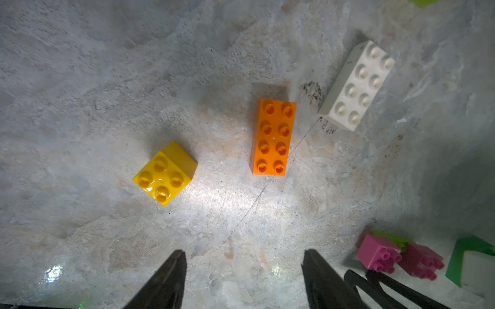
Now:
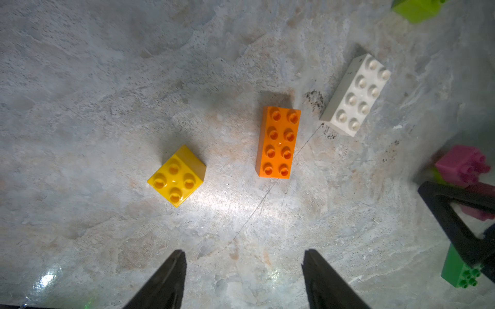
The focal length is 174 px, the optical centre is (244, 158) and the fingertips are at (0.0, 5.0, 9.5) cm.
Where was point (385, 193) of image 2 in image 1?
[388, 190]
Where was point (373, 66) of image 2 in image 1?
[376, 54]
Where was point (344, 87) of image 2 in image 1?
[343, 78]
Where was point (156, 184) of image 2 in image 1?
[141, 183]
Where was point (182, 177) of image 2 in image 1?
[169, 175]
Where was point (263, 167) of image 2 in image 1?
[257, 164]
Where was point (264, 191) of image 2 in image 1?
[259, 189]
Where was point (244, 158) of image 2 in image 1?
[238, 154]
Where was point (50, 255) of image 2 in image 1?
[40, 254]
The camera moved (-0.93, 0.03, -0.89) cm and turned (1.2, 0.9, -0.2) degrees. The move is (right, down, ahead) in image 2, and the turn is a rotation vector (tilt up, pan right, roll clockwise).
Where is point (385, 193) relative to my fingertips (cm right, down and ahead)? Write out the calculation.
Match in image 1: (388, 190)
Lens distortion: small
Without the rotation = (388, 190) rotated by (-1.2, -0.9, 0.2) degrees = (384, 194)
Shift in x = 384 - 385 = -1 px, too small to triangulate
Depth by eye: about 22.2 cm
Right of the camera: about 18.1 cm
Down from the camera: about 4.2 cm
From the fingertips = (right, down, depth) - fingertips = (18.1, 4.2, 22.2) - (0.0, 5.0, 9.5) = (18.1, -0.8, 12.7) cm
Is that point where the fingertips would close? no
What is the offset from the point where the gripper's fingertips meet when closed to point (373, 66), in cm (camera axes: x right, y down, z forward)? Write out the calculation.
Match in image 1: (376, 54)
Lens distortion: small
Without the rotation = (376, 54) rotated by (-1.2, -0.9, 0.2) degrees = (371, 60)
Shift in y = 60 - 66 = -6 px, too small to triangulate
Depth by eye: about 15.7 cm
Right of the camera: about 11.7 cm
Down from the camera: about -7.8 cm
From the fingertips = (right, down, depth) - fingertips = (11.7, -7.8, 15.7) - (0.0, 5.0, 9.5) = (11.7, -12.8, 6.2) cm
Is that point where the fingertips would close? no
